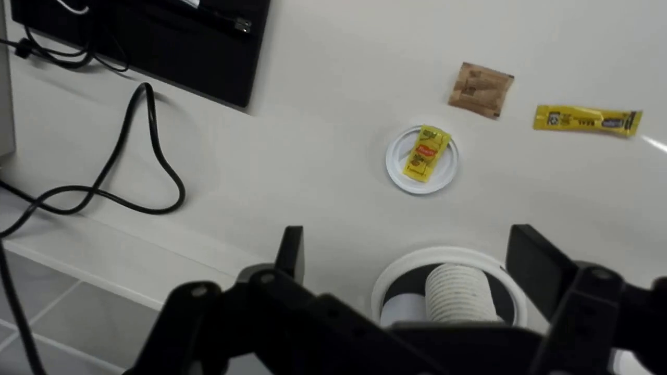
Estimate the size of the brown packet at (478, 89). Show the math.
Physical size ~ 5.9 cm
Endpoints: (456, 82), (504, 98)
Apparent size = sqrt((504 - 456)**2 + (98 - 82)**2) = 51 px
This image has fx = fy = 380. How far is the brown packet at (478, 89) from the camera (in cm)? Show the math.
Distance = focal length * physical size / apparent size = 380 * 5.9 / 51 = 44.0 cm
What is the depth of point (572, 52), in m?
0.415
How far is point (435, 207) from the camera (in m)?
0.526
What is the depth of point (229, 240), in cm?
62.1
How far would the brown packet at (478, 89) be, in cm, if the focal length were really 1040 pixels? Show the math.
Distance = focal length * physical size / apparent size = 1040 * 5.9 / 51 = 120.3 cm
